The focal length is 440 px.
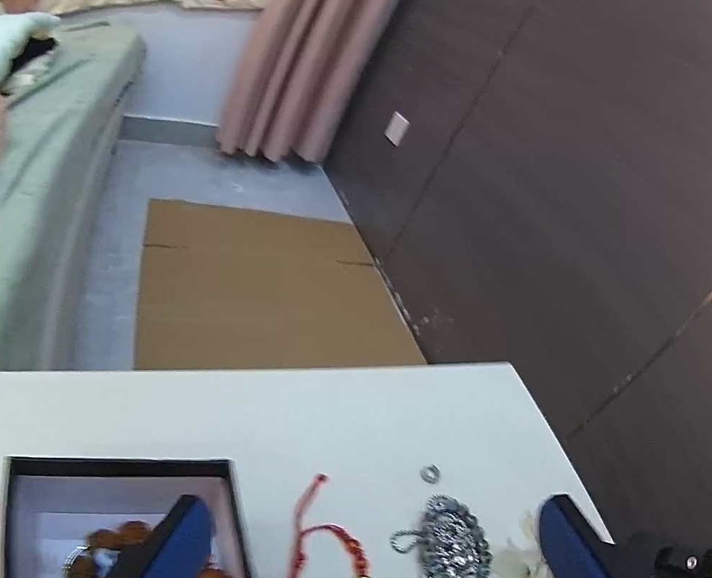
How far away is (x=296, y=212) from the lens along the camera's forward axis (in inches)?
56.99

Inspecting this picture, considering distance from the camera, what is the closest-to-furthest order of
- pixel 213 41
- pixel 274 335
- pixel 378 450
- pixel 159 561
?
1. pixel 159 561
2. pixel 378 450
3. pixel 274 335
4. pixel 213 41

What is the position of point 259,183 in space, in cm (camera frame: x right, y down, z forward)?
(-34.4, -38.8, 153.0)

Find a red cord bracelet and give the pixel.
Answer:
(334, 569)

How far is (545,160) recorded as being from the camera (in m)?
0.83

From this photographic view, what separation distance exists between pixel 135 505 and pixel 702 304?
0.73 metres

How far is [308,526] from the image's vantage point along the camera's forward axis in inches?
8.82

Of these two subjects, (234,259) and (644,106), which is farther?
(234,259)

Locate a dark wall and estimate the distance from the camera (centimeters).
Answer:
(655, 166), 61.2 centimeters

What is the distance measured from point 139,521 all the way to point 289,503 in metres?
0.09

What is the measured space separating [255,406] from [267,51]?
135.7cm

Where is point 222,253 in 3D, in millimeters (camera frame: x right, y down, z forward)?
(-352, -101, 1136)

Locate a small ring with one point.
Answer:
(432,471)

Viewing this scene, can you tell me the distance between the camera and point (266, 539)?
20.8 centimetres

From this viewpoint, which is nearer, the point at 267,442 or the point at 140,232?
the point at 267,442

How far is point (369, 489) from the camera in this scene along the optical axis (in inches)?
10.19

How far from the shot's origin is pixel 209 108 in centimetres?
153.2

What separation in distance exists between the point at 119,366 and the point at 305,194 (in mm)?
989

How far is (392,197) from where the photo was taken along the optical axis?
4.342 feet

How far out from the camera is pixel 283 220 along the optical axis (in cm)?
138.2
